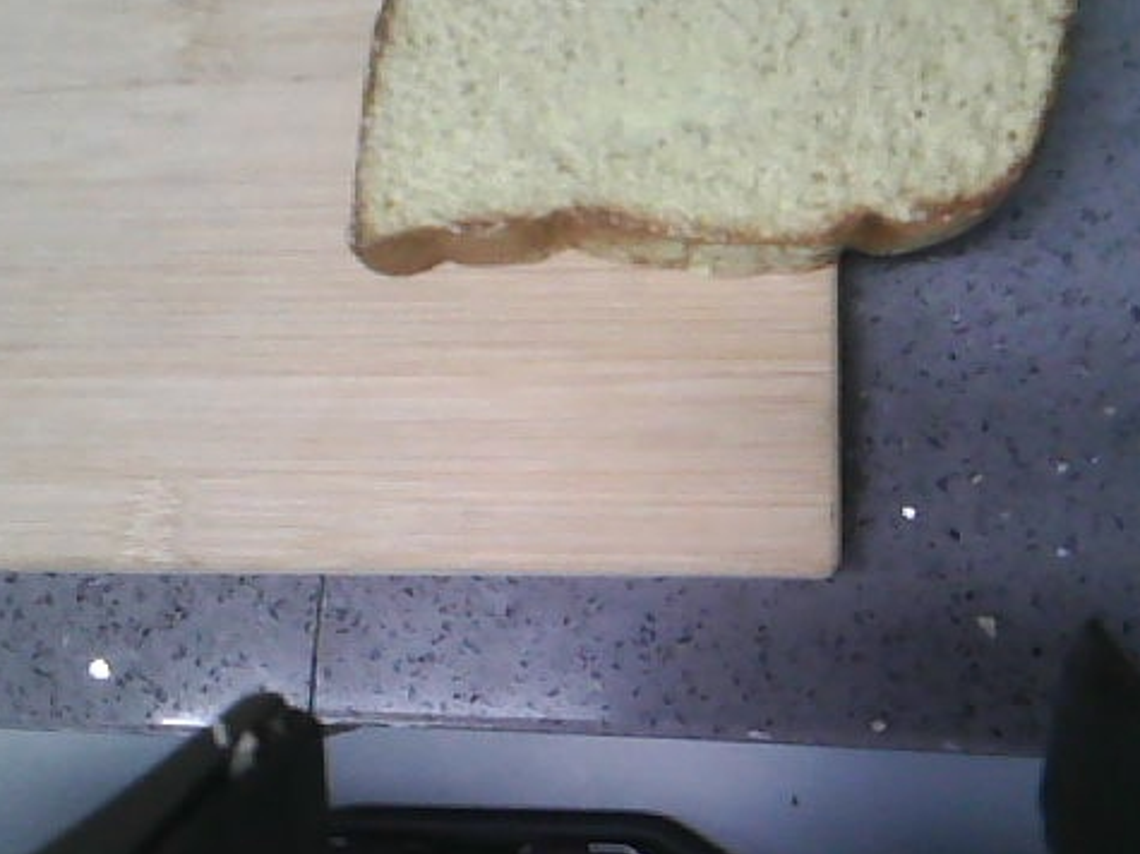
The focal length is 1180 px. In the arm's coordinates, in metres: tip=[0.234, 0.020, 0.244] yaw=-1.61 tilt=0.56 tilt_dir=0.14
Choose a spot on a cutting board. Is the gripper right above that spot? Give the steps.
Cutting board: pixel (159, 373)
Where the gripper would land: (750, 718)
Error right in the picture ~ -0.124 m
Error up in the picture ~ 0.075 m
Picture right, in the arm's axes = (cos(yaw), sin(yaw)) = (cos(-1.61), sin(-1.61)) = (-0.039, -0.999)
Picture up, in the arm's axes = (-sin(yaw), cos(yaw)) = (0.999, -0.039)
Move = error right * picture right + error up * picture up = -0.124 * (-0.039, -0.999) + 0.075 * (0.999, -0.039) = (0.080, 0.121) m
Target = tip + move = (0.234, 0.020) + (0.080, 0.121) = (0.314, 0.141) m
Distance to move = sqrt(0.080**2 + 0.121**2) = 0.145 m
Lined up (within 0.02 m)? 0.145 >= 0.02, so no
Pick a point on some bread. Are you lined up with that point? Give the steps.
Bread: pixel (723, 85)
Where the gripper would land: (750, 718)
Error right in the picture ~ 0.000 m
Error up in the picture ~ 0.125 m
Picture right, in the arm's axes = (cos(yaw), sin(yaw)) = (cos(-1.61), sin(-1.61)) = (-0.039, -0.999)
Picture up, in the arm's axes = (-sin(yaw), cos(yaw)) = (0.999, -0.039)
Move = error right * picture right + error up * picture up = 0.000 * (-0.039, -0.999) + 0.125 * (0.999, -0.039) = (0.125, -0.005) m
Target = tip + move = (0.234, 0.020) + (0.125, -0.005) = (0.359, 0.015) m
Distance to move = sqrt(0.125**2 + (-0.005)**2) = 0.125 m
Lined up (within 0.02 m)? 0.125 >= 0.02, so no
